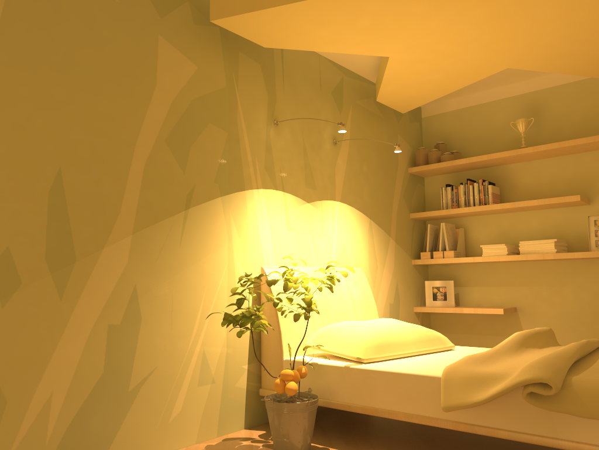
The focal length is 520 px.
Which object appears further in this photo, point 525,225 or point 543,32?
point 525,225

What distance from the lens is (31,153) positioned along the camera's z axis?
2.11 meters

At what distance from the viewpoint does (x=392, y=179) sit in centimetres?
431

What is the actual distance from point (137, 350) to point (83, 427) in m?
0.38

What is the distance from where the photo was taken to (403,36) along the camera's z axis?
2.90 m

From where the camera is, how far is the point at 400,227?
4348 mm

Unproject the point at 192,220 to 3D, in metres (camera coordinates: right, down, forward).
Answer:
(-0.56, -0.02, 2.69)

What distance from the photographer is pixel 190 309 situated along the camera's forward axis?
2.64 m

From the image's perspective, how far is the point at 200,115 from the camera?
2795 millimetres

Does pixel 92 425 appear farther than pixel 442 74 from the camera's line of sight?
No

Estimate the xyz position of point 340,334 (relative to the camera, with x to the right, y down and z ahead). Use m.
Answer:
(0.23, 0.60, 2.83)

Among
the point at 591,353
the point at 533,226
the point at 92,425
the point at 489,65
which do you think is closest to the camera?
the point at 92,425

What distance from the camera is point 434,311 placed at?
428cm

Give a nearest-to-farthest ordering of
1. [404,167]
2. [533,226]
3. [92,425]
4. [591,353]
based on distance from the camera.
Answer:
[92,425] < [591,353] < [533,226] < [404,167]

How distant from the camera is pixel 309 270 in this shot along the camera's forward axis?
129 inches

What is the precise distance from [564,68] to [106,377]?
327 cm

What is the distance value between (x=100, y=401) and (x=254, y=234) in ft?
3.99

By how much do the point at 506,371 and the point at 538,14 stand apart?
5.98ft

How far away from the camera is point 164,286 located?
2.53 m

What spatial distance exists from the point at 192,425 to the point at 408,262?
243 cm

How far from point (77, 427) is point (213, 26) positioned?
2.15 meters

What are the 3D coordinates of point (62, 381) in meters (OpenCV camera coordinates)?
(-0.97, 0.64, 2.12)

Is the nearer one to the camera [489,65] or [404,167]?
[489,65]
